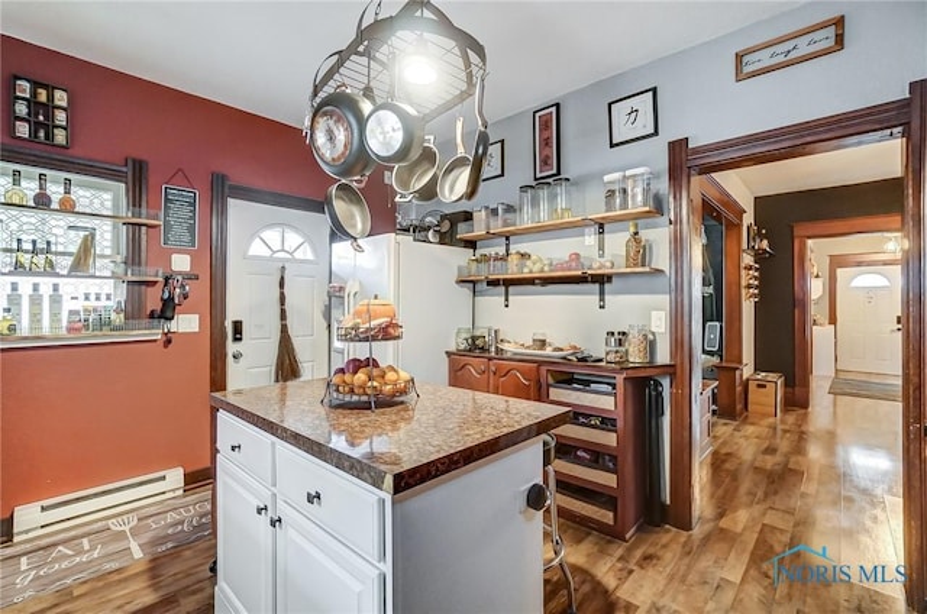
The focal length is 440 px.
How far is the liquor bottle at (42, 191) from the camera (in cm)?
247.5
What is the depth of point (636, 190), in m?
2.539
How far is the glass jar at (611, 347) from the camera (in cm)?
258.4
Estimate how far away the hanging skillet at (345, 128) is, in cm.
136.5
